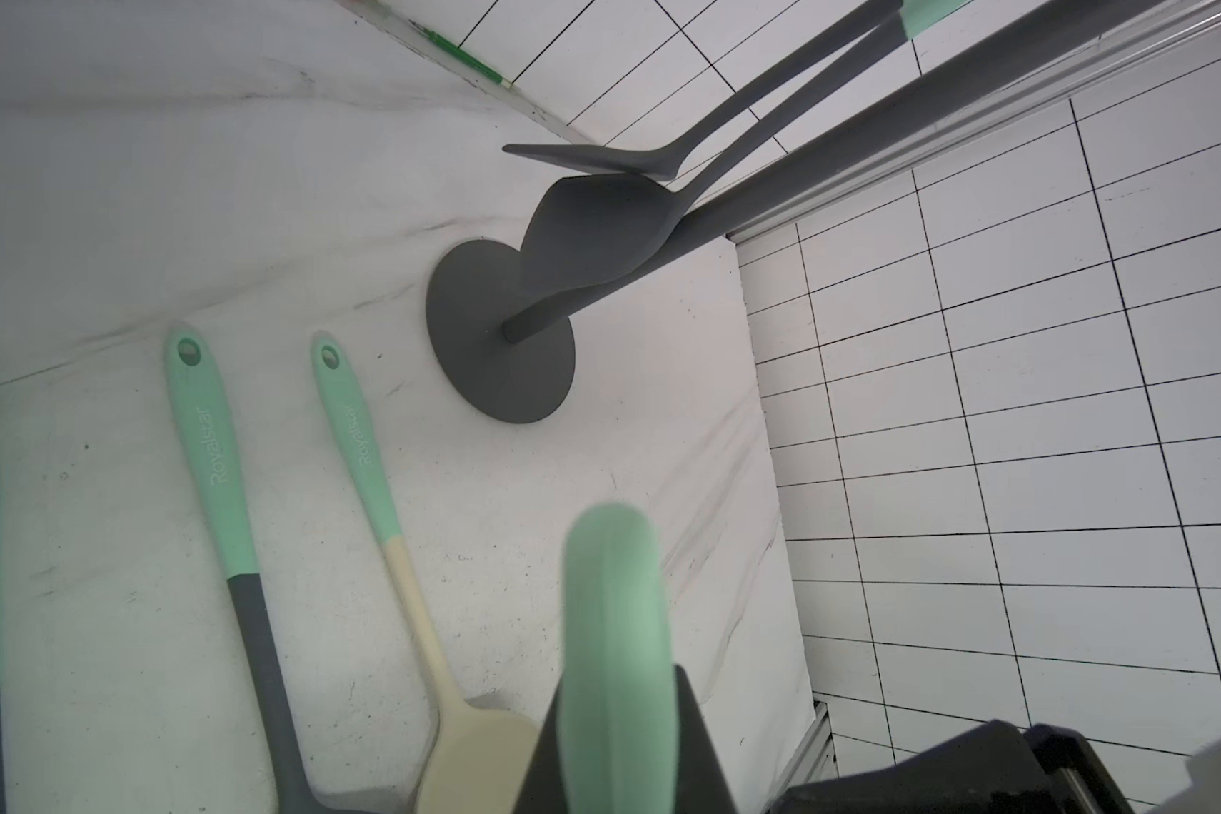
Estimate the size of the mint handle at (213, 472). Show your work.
Real span ~ 11.2 cm
Edge pixels: (183, 326), (235, 575)
Apparent span = sqrt((235 - 183)**2 + (575 - 326)**2) = 254 px
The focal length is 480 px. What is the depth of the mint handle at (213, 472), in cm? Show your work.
Distance = focal length * real span / apparent span = 480 * 11.2 / 254 = 21.2 cm
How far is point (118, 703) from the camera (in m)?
0.193
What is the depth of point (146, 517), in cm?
20.8
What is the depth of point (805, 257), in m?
0.733
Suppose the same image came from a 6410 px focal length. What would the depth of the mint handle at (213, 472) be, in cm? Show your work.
Distance = focal length * real span / apparent span = 6410 * 11.2 / 254 = 282.6 cm
